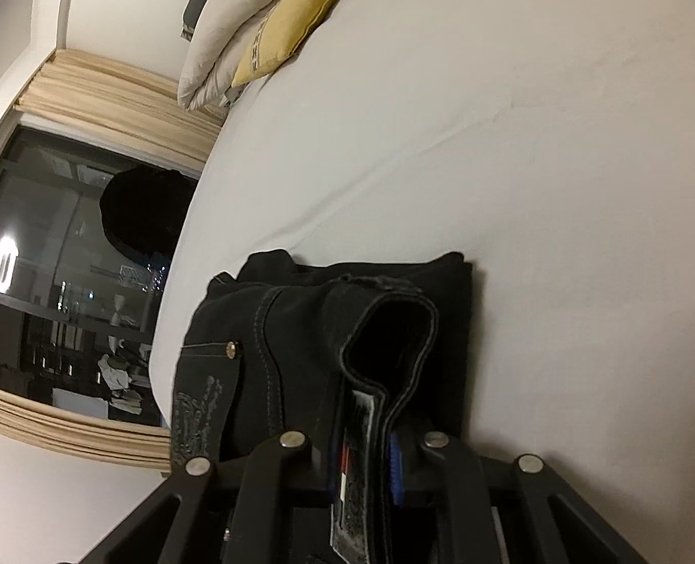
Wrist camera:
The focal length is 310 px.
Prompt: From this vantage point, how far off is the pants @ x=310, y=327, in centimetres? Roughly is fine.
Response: 15 cm

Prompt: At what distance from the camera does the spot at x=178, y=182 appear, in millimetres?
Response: 1690 mm

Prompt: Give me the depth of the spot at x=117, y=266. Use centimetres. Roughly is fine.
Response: 207 cm

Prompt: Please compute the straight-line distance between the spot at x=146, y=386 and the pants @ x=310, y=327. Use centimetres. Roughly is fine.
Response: 324 cm

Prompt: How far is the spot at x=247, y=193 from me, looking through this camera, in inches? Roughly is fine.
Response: 18 in

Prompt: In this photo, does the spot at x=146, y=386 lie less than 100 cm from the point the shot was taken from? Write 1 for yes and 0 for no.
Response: 0

